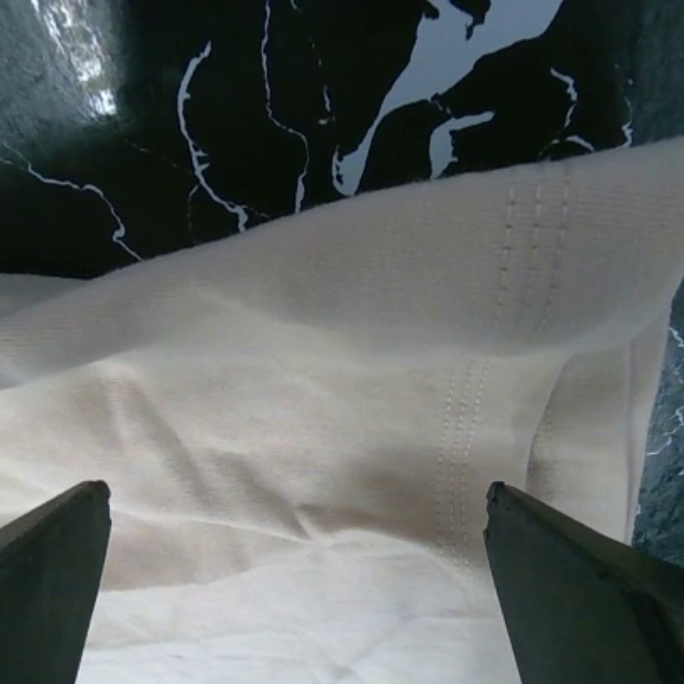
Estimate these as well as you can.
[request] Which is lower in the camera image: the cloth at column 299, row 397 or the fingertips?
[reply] the fingertips
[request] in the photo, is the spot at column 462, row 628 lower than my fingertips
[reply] yes
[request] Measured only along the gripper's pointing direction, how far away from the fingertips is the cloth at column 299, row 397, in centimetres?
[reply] 1.5
